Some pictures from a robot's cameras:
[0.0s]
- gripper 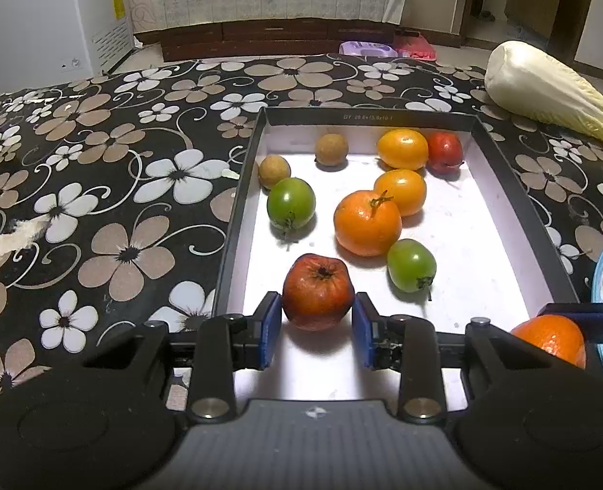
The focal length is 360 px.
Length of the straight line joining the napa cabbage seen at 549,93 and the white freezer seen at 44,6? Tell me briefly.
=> Roughly 185.9 cm.
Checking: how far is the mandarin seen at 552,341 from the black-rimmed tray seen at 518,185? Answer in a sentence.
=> It's about 13.1 cm.
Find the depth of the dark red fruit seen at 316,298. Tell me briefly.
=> About 15.0 cm from the camera.
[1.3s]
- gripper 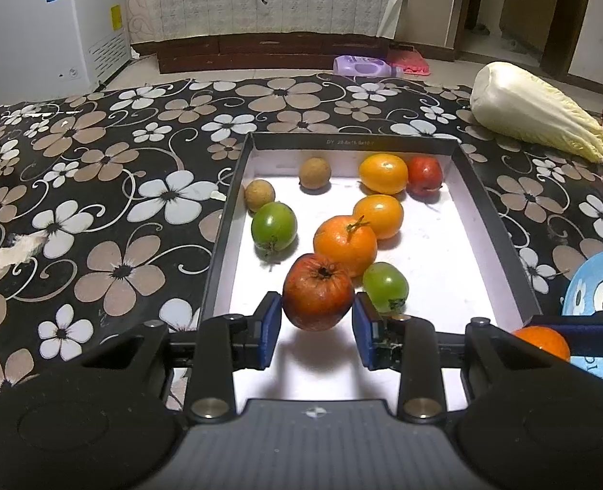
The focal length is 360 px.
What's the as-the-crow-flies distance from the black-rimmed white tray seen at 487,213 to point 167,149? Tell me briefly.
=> Around 29.2 cm, point to point.
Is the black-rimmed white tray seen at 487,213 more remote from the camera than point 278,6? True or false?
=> false
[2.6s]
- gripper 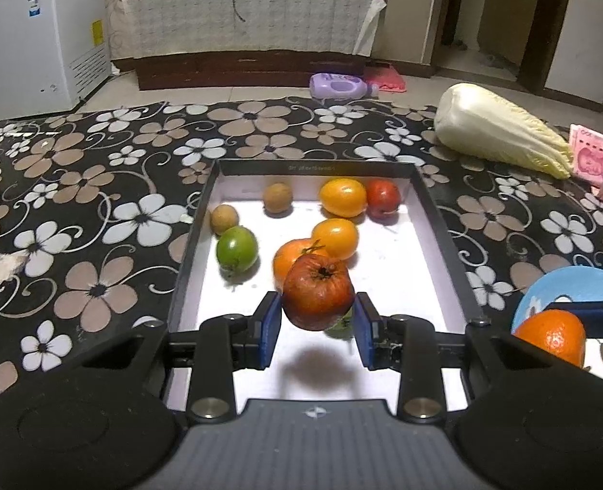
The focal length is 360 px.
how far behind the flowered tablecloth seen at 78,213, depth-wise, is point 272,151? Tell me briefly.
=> Close to 8.9 cm.
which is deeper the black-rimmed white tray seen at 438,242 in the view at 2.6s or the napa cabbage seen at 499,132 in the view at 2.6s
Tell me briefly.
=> the napa cabbage
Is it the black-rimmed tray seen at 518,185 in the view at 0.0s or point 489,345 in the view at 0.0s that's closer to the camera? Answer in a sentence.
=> The closer one is point 489,345 in the view at 0.0s.
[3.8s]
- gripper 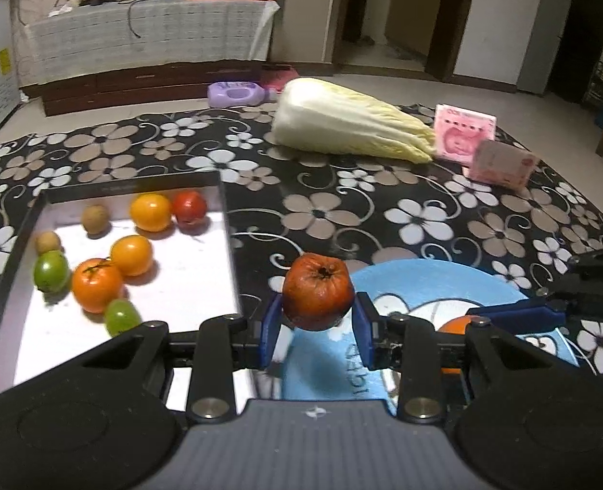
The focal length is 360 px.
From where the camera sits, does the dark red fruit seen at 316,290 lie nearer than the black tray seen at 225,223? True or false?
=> true
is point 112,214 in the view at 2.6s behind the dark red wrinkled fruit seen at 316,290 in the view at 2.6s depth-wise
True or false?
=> true
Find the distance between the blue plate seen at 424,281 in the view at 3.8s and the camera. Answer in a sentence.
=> I'd say 25.7 cm.
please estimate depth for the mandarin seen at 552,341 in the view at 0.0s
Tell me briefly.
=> 10.4 cm or so.
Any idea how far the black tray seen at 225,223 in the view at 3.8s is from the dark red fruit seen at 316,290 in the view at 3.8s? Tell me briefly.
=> Just about 12.8 cm.
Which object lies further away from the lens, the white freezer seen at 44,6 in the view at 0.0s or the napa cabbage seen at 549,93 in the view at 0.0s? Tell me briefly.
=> the white freezer
